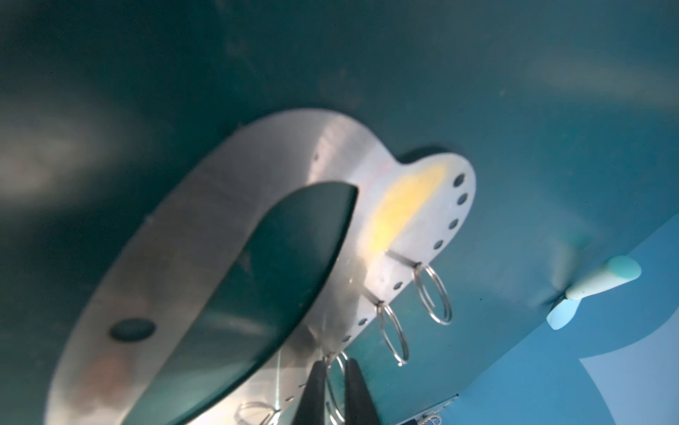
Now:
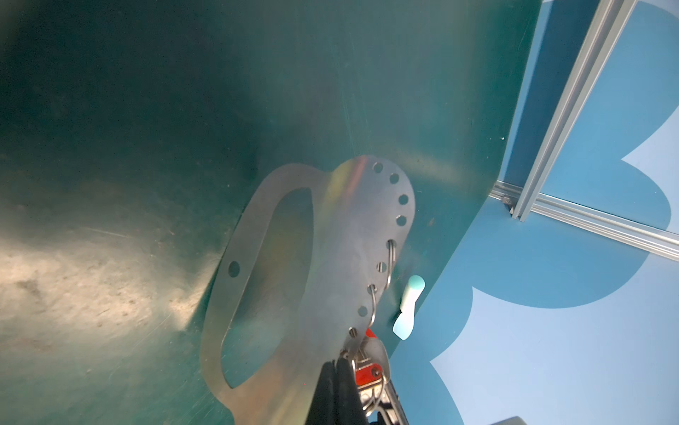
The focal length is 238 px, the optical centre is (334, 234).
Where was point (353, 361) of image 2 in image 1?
moved
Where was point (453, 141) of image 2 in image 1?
out of view
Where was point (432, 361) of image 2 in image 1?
[582, 361]
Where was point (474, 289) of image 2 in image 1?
out of view
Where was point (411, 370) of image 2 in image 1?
[545, 362]
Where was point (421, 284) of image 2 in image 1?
[630, 273]
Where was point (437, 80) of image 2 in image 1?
out of view
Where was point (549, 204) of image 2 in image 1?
out of view
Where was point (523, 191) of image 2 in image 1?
out of view
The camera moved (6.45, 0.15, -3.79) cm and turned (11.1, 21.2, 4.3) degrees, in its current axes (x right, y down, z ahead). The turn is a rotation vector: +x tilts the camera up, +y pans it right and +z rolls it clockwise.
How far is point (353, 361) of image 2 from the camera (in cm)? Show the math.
Same point in image 1: it moved, so can't triangulate
Depth ~ 11.4 cm
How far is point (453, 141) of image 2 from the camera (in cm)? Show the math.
Same point in image 1: out of view, so can't triangulate
Depth ~ 29.6 cm
